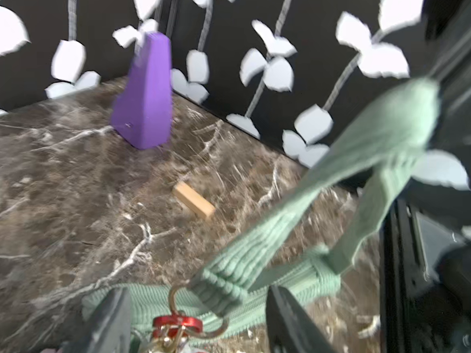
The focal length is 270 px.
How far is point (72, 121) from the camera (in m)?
0.56
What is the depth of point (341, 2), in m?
0.58
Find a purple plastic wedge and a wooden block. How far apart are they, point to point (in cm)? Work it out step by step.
Purple plastic wedge: pixel (141, 119), depth ≈ 51.4 cm
Wooden block: pixel (184, 193), depth ≈ 46.6 cm
Gap across the image ≈ 14.9 cm
Depth gap = 51.4 − 46.6 = 4.8 cm
Straight-line distance = √(gap across the image² + depth gap²) = √(14.9² + 4.8²) = 15.7 cm
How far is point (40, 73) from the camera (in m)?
0.56
